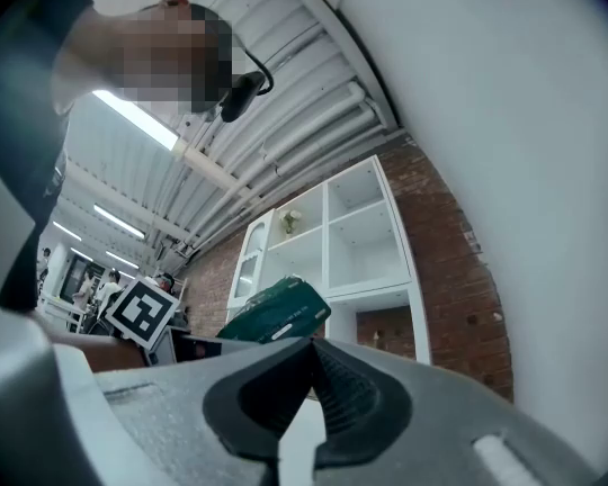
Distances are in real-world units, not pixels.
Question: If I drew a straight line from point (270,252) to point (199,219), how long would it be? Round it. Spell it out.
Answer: two hundred sixty-nine centimetres

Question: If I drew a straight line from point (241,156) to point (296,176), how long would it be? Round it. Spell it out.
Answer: eighty centimetres

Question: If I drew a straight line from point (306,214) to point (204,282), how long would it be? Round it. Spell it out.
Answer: two hundred twenty-nine centimetres

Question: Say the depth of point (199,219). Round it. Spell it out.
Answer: two hundred ninety-six centimetres

